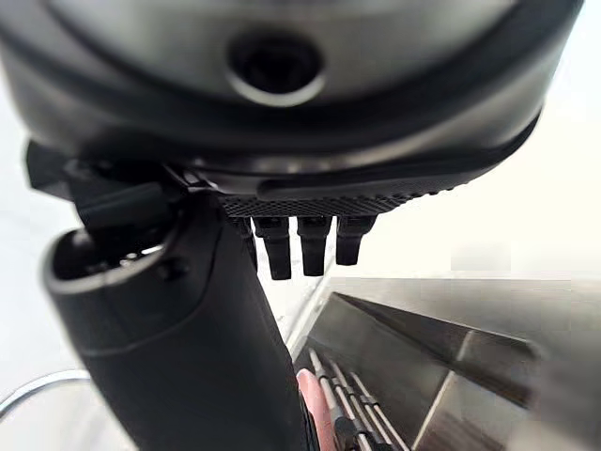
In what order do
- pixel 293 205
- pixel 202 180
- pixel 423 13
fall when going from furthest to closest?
pixel 293 205, pixel 202 180, pixel 423 13

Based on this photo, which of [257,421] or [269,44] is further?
[257,421]

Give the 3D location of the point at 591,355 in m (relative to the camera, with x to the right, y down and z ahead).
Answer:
(0.096, 0.039, 0.092)

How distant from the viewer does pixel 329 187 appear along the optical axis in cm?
6.4

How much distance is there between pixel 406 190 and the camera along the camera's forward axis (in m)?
0.067

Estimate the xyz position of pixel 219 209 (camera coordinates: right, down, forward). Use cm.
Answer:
(-1.9, -0.6, 6.6)

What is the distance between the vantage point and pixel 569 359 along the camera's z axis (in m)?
0.096

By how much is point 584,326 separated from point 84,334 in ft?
0.474

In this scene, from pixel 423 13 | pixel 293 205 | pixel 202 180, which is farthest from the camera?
pixel 293 205

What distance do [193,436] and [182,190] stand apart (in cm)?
5.5

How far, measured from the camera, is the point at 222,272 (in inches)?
2.41

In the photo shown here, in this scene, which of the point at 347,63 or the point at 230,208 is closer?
the point at 347,63

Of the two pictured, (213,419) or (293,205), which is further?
(293,205)

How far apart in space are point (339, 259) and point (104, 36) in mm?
141

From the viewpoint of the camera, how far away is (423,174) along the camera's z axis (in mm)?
62

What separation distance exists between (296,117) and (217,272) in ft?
0.114

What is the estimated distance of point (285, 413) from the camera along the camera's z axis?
3.15 inches

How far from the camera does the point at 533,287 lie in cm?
11.7

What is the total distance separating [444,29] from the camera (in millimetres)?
41

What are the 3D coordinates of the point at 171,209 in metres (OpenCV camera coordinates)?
(-0.026, -0.005, 0.057)

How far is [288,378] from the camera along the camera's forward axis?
0.085 metres

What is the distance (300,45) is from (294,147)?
0.016 meters

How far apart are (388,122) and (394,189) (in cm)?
1.9
